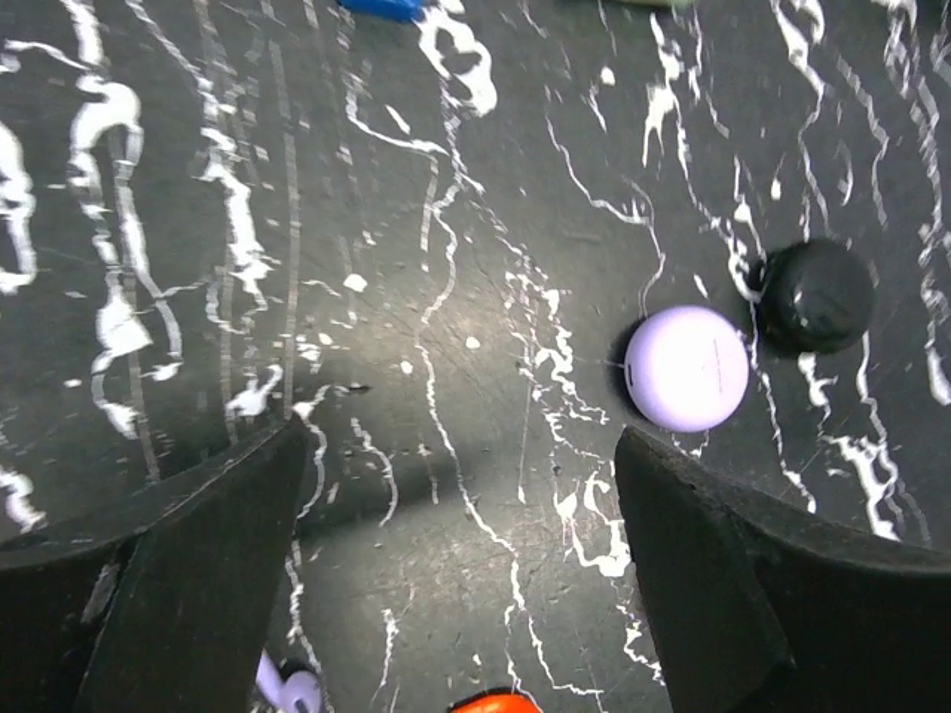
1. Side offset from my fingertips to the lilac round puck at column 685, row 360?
The left-right offset of the lilac round puck at column 685, row 360 with respect to the end effector is 8.4 cm to the right.
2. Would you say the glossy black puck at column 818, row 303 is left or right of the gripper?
To grasp the glossy black puck at column 818, row 303, the jaws have to slide right.
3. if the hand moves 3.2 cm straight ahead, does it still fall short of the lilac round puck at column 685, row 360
yep
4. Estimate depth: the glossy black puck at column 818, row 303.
From where the picture was taken, the glossy black puck at column 818, row 303 is about 23.3 cm away.
